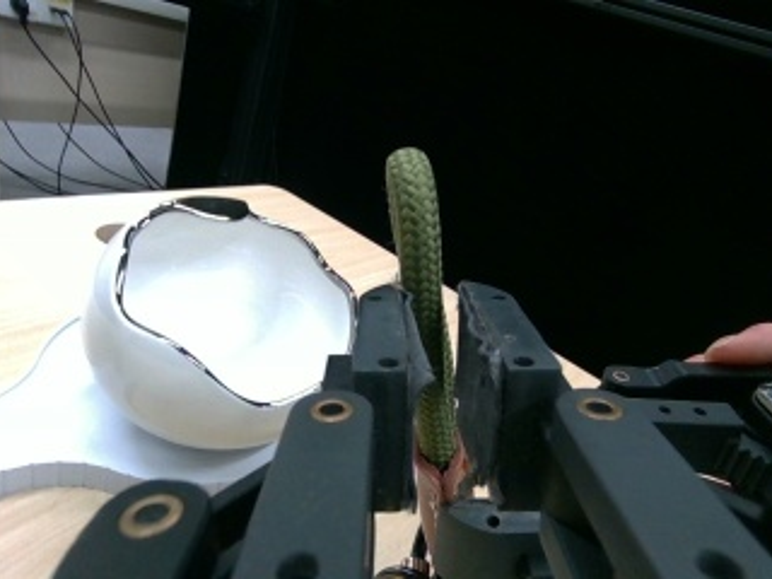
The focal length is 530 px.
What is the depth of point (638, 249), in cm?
94.3
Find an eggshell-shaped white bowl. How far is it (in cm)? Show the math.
Location: (218, 319)
Opposite edges: (128, 417), (285, 227)
Apparent size = sqrt((285 - 128)^2 + (417 - 227)^2) = 246 px
Real size ≈ 13.2 cm
Distance = focal length * real size / apparent size = 530 * 13.2 / 246 = 28.4 cm
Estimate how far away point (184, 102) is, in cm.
130.0
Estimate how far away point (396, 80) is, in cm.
115.8
